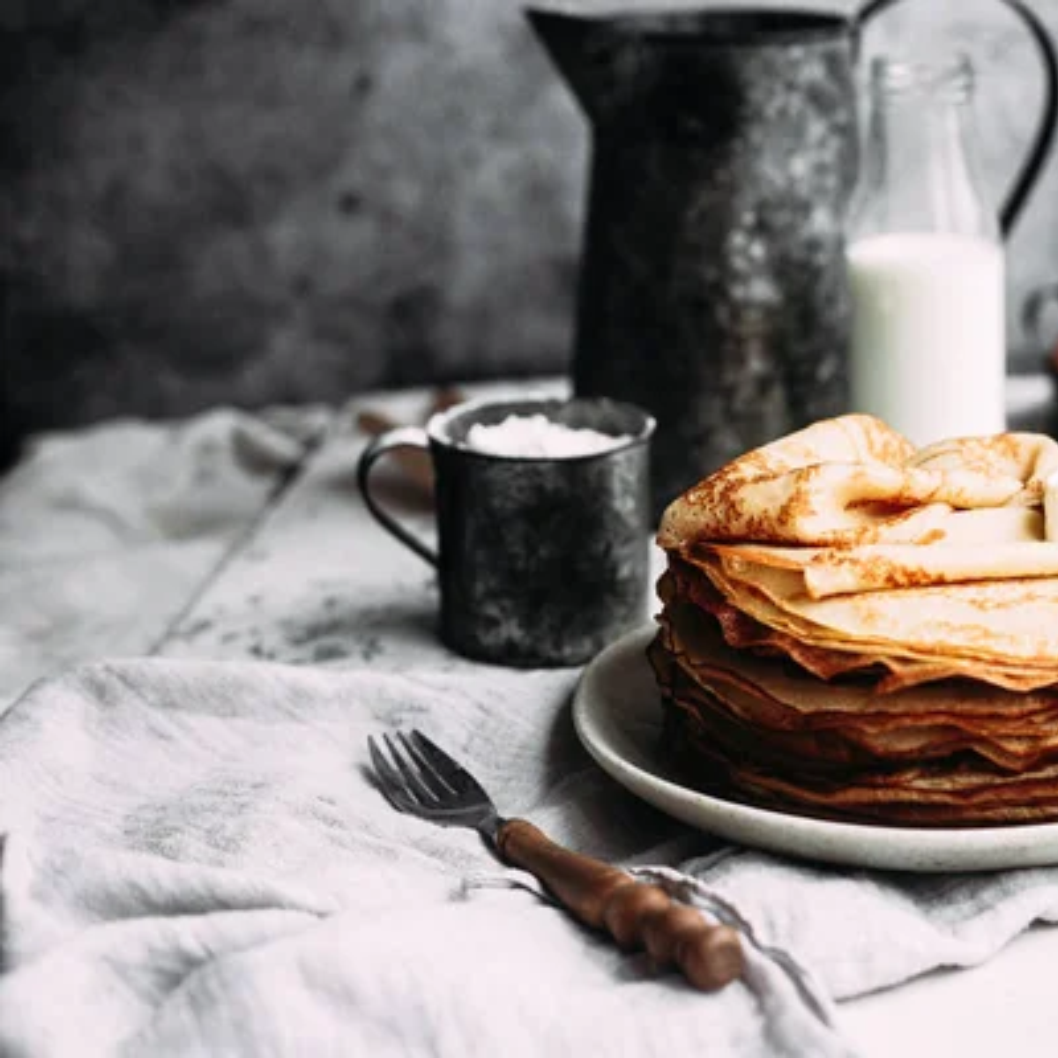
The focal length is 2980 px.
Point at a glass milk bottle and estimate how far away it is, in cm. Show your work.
Location: (924, 263)
Edges: (916, 64), (935, 440)
Size in the image = √((935 - 916)² + (440 - 64)²) = 376 px
Actual size ≈ 16.5 cm
Depth = focal length · actual size / size in the image = 2980 · 16.5 / 376 = 130.8 cm
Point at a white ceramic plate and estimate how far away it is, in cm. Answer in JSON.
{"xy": [659, 784], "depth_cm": 92.2}
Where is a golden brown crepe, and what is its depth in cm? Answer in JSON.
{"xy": [953, 638], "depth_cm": 89.3}
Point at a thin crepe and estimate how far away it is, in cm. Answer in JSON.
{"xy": [927, 710], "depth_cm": 89.2}
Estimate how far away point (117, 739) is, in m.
1.016
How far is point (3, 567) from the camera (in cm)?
142.6
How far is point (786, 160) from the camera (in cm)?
128.1
